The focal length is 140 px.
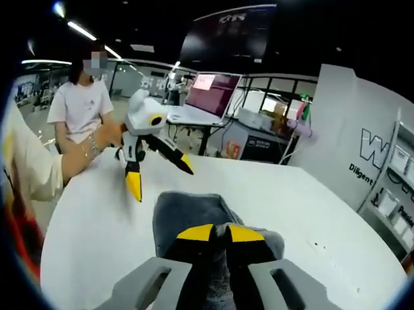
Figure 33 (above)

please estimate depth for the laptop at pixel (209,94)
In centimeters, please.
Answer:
~68.6 cm.
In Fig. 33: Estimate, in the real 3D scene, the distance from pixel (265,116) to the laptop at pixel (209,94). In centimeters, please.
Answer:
~186.4 cm.
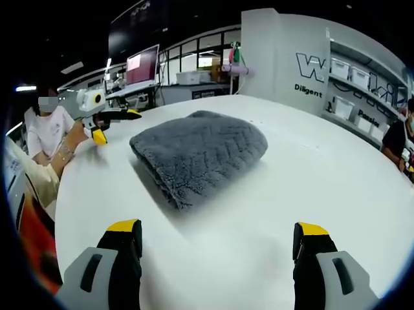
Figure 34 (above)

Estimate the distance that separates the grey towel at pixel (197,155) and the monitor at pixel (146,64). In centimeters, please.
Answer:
~81.3 cm.
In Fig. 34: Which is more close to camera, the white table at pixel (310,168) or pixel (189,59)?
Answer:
The white table at pixel (310,168).
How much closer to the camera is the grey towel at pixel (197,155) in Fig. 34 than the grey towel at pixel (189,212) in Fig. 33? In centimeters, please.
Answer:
9.9 cm.
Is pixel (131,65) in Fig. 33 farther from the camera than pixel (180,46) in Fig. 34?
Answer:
Yes.
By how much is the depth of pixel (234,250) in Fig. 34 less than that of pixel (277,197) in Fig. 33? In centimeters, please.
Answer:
30.3 cm.
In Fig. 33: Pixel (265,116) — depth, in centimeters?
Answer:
~222.8 cm.
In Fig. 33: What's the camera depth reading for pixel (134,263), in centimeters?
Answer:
~14.3 cm.
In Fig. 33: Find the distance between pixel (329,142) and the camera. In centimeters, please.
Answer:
~172.4 cm.
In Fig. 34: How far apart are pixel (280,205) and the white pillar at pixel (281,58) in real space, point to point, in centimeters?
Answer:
~273.4 cm.
